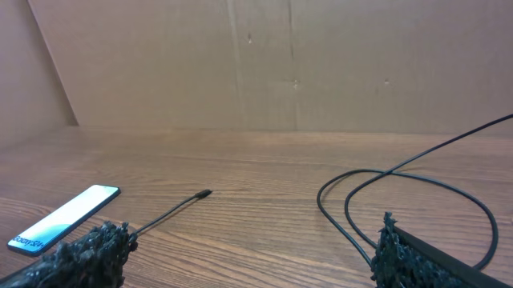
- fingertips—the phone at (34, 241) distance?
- 17.7 inches
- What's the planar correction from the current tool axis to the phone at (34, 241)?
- 12.9 inches left, then 8.7 inches down
